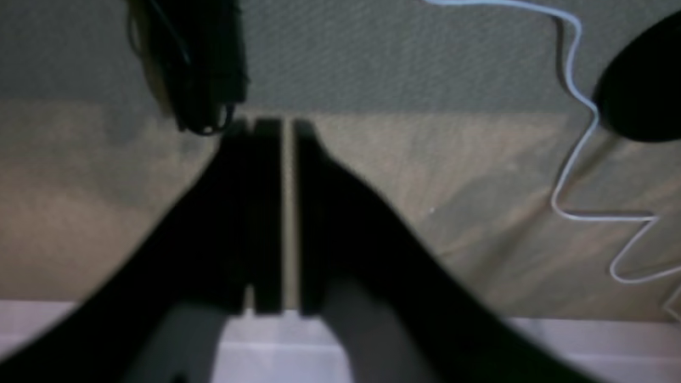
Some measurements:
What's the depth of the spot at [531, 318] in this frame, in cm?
Approximately 105.8cm.
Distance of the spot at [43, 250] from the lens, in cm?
Roughly 80.5cm.
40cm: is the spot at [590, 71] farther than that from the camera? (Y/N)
Y.
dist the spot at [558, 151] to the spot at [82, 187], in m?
approx 0.730m
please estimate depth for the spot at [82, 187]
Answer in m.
Somewhere near 0.702m.
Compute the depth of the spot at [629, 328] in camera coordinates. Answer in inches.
About 42.8in.
